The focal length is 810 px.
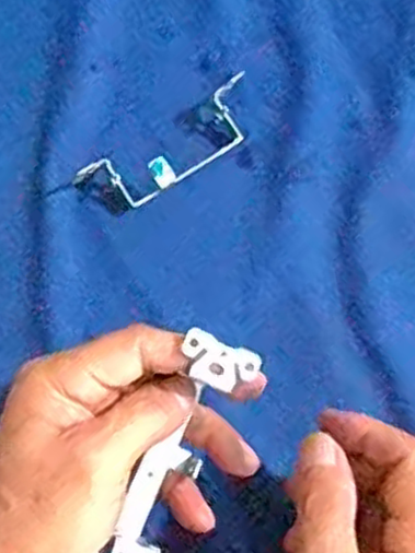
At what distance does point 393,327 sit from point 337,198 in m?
0.075

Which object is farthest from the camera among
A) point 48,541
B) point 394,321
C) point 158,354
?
point 394,321

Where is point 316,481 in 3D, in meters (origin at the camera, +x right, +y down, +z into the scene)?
(0.043, 0.080, 0.314)

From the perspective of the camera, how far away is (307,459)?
12.71 inches

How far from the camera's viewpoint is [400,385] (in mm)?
402

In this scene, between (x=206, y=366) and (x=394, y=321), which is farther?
(x=394, y=321)

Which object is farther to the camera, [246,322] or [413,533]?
[246,322]

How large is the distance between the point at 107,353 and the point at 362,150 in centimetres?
19.9

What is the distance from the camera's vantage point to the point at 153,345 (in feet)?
1.058

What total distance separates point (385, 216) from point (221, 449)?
0.166 metres

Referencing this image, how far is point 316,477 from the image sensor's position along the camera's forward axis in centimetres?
31.5

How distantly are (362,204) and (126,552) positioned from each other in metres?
0.221

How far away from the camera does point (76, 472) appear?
291mm

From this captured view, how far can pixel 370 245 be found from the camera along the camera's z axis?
1.402ft

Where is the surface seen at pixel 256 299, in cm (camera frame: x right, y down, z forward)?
(2.6, 1.3, 42.8)

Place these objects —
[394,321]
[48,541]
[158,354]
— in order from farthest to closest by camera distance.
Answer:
[394,321]
[158,354]
[48,541]

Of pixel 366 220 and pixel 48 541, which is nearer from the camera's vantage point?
pixel 48 541

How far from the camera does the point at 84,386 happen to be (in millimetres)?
315

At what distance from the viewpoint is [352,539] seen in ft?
0.998

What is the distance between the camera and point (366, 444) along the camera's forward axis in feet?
1.051

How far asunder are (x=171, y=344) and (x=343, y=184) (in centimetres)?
16.0

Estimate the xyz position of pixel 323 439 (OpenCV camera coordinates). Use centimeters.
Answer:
(4.7, 6.6, 32.5)

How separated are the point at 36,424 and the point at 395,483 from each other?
0.138 metres
